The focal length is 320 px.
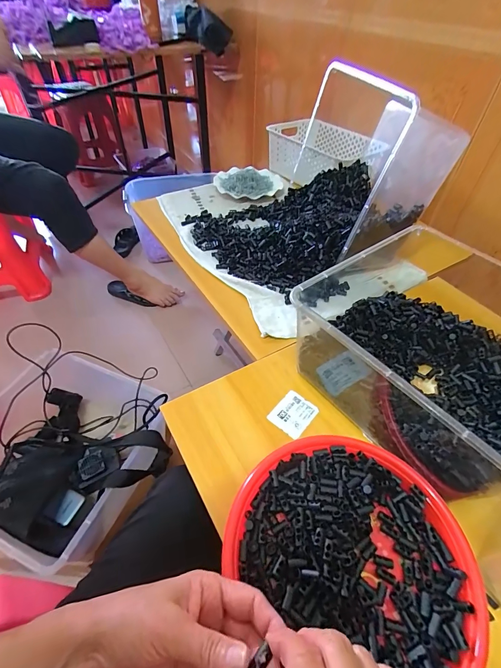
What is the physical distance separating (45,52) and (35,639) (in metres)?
1.380

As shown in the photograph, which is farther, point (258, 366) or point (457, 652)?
point (258, 366)

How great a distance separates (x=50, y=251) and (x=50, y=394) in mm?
984

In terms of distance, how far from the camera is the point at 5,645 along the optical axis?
0.232 m

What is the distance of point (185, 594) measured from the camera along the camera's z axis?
0.780 feet

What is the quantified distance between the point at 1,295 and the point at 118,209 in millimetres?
612

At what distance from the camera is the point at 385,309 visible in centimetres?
51.8

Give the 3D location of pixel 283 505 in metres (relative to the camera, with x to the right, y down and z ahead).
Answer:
(0.036, 0.187, 0.352)

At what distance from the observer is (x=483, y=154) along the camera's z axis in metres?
0.703

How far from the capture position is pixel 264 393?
0.472m

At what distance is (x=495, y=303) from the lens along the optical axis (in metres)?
0.821

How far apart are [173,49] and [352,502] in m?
1.348

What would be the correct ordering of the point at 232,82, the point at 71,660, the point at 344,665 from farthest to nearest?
1. the point at 232,82
2. the point at 71,660
3. the point at 344,665

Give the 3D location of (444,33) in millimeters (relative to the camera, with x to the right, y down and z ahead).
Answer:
(488, -755, 815)

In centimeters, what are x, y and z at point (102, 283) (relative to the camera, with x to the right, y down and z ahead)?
(-59.4, -20.2, 129.7)

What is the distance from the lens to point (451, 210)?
800mm

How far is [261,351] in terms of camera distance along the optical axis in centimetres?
53.5

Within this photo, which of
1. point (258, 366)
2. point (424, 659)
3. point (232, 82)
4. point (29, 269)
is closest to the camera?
point (424, 659)

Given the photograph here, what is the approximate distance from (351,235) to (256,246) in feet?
0.611

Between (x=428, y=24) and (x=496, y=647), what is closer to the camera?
(x=496, y=647)

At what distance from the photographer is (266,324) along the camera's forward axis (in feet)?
1.796

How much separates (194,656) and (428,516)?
0.271m
